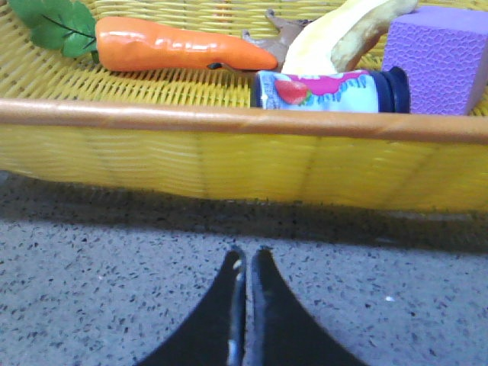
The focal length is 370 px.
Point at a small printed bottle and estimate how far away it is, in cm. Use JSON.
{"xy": [361, 91], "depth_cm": 19.7}
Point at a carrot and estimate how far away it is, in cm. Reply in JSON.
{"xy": [131, 43], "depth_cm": 28.6}
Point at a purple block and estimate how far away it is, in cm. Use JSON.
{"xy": [438, 43], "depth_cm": 24.0}
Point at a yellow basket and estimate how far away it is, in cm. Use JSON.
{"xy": [175, 131], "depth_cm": 13.4}
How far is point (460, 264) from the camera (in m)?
0.17
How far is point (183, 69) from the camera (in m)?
0.32
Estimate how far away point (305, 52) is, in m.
0.27
